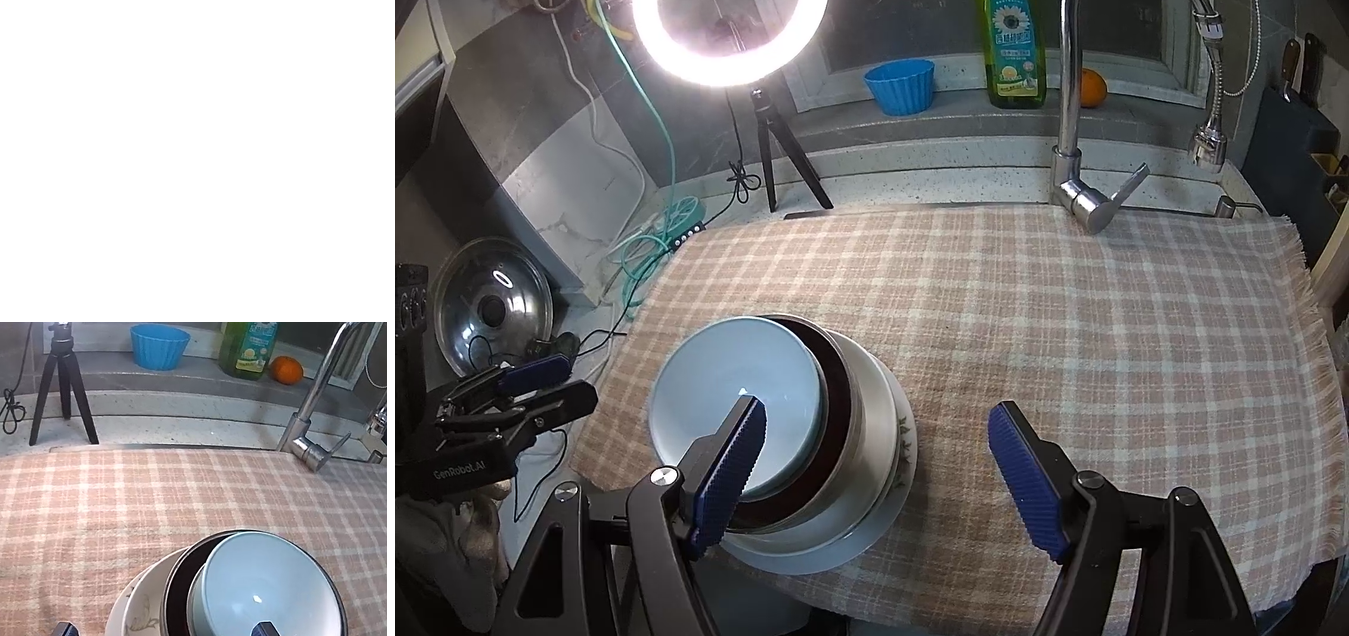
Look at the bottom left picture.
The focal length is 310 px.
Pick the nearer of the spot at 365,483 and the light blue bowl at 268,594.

It looks like the light blue bowl at 268,594 is nearer.

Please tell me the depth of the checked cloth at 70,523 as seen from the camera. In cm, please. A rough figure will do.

Close to 33 centimeters.

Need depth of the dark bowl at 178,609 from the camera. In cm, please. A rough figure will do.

Estimated at 18 centimeters.

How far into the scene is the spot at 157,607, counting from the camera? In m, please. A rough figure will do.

I'd estimate 0.26 meters.

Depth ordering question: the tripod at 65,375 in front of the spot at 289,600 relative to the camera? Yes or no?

no

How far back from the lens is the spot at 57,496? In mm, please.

About 360 millimeters from the camera.

